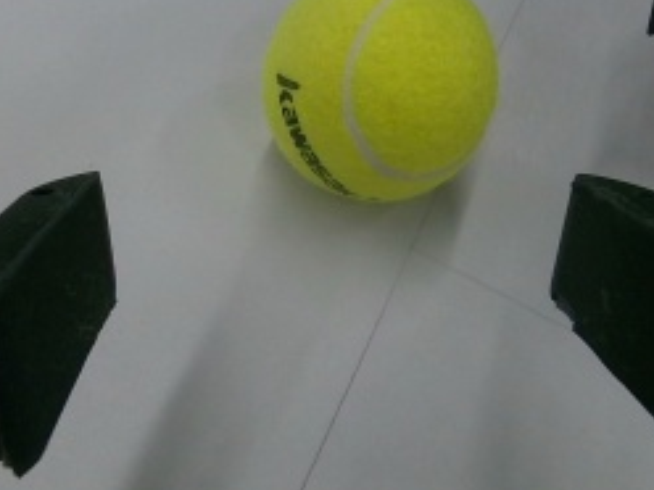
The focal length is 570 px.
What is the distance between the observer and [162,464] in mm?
137

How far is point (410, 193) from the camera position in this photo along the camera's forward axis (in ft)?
0.540

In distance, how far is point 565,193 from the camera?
0.688 feet

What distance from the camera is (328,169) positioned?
156 mm

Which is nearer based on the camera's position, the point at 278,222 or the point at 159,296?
the point at 159,296

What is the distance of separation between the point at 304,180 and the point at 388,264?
39mm

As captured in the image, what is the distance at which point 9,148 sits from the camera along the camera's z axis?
0.171 meters

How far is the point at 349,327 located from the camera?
0.166 meters

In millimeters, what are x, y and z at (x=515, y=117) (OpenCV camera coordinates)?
(72, -49, 224)

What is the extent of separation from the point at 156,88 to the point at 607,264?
0.157m

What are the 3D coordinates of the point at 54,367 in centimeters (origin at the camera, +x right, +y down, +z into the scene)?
(-4.0, 1.8, 8.1)

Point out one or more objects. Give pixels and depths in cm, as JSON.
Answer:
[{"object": "ball", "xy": [386, 77], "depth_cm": 13.8}]

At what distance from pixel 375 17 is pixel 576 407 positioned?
12.3 centimetres

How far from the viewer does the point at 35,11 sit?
20.1 centimetres

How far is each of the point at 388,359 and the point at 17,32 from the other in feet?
0.550

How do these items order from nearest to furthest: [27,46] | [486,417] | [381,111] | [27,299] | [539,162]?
[27,299] → [381,111] → [486,417] → [27,46] → [539,162]

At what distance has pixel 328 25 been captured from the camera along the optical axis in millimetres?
141

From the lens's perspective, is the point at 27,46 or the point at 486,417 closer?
the point at 486,417
